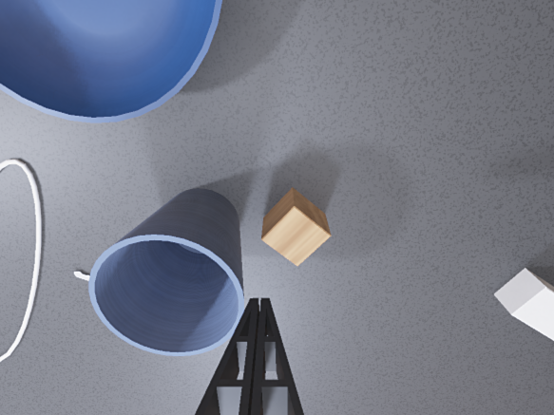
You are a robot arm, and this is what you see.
camera-to-box located at (541,307) distance: 25 centimetres
the cube located at (295,227) camera range: 22 centimetres
line length the box located at (541,307) to the spot at (250,121): 26 centimetres
the spot at (5,32) depth (from camera): 18 centimetres
